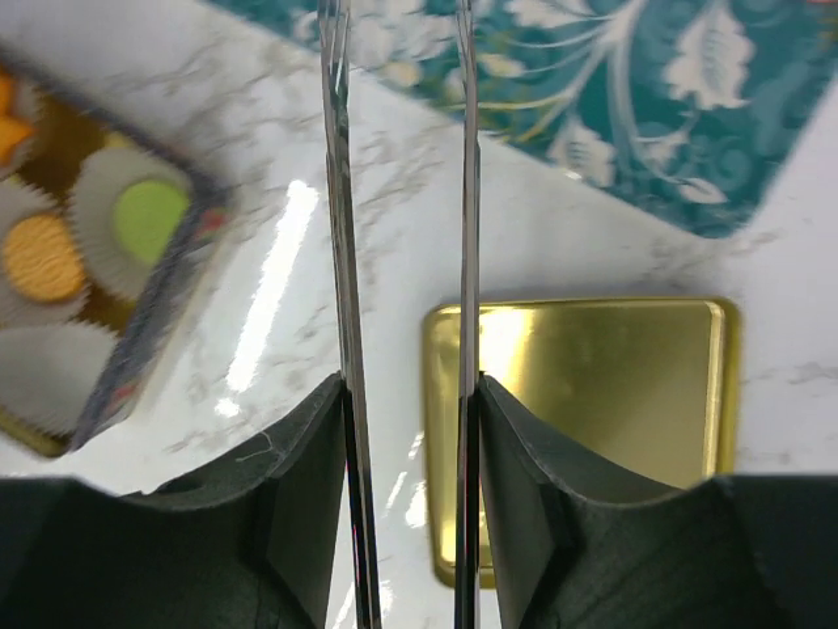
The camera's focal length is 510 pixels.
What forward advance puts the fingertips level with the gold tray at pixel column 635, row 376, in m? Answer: 0.083 metres
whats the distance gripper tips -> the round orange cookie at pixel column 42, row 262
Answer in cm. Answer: 25.1 centimetres
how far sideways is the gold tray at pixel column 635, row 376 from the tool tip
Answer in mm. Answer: right: 130 millimetres
